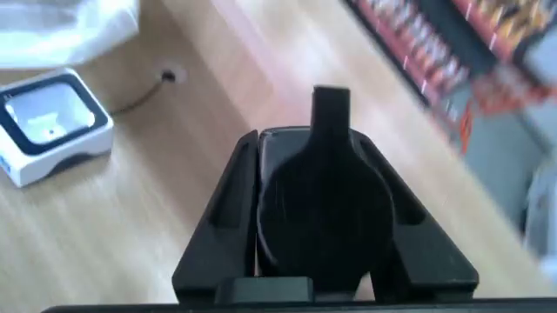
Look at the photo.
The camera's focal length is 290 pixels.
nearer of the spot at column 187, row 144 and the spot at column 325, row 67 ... the spot at column 325, row 67
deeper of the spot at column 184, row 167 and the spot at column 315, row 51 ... the spot at column 184, row 167
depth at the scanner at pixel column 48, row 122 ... 12.4 in
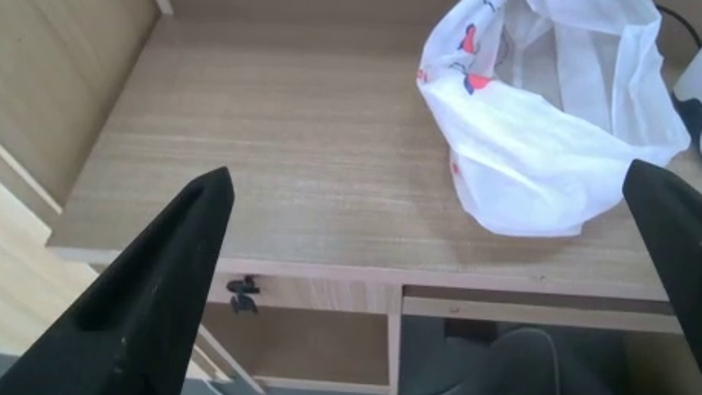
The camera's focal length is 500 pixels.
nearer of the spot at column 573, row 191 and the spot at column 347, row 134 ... the spot at column 573, row 191
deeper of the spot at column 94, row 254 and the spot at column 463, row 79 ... the spot at column 94, row 254
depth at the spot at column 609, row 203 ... 16.4 in
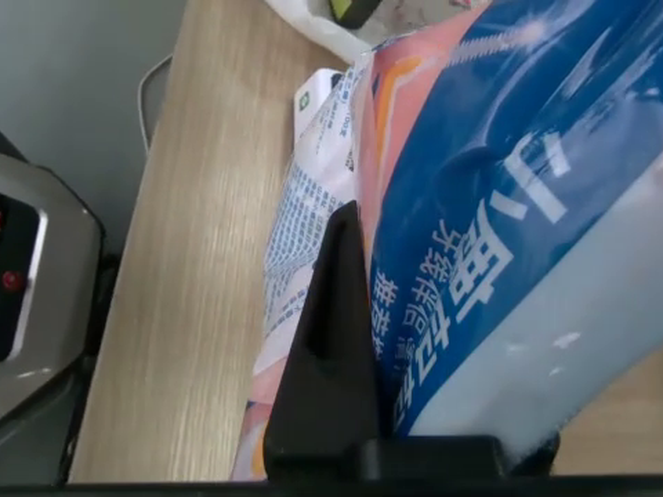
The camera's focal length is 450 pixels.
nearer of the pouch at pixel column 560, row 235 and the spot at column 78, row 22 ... the pouch at pixel column 560, row 235
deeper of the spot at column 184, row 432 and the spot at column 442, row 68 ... the spot at column 184, row 432
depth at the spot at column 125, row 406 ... 12.7 in
